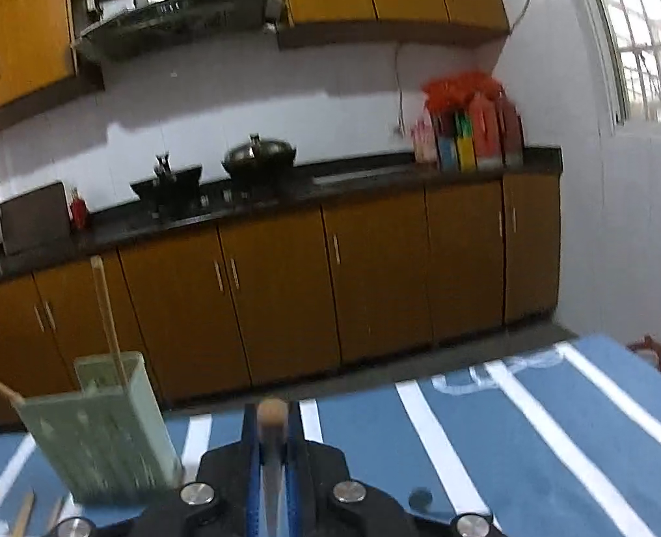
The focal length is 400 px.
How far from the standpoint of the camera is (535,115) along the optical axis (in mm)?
1737

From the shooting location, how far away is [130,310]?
1.38m

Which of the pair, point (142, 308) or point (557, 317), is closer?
point (142, 308)

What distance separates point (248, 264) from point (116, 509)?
3.847 feet

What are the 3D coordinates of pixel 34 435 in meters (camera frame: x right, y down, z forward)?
(-0.278, 0.153, 0.277)

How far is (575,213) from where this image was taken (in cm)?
162.9

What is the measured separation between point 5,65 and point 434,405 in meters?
2.01

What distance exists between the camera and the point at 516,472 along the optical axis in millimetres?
325

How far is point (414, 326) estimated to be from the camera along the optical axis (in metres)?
1.69

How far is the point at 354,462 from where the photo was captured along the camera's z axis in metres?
0.37

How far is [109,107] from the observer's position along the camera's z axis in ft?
5.50

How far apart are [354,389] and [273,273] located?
0.57 meters

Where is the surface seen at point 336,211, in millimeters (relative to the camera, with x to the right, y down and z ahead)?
(23, -210, 1480)

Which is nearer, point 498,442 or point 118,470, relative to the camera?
point 118,470

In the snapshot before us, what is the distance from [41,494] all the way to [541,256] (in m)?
2.00

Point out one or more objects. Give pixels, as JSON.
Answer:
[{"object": "chopstick", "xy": [271, 414]}]

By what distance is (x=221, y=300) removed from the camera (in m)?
1.46

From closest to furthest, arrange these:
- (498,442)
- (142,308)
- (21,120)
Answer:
(498,442), (142,308), (21,120)
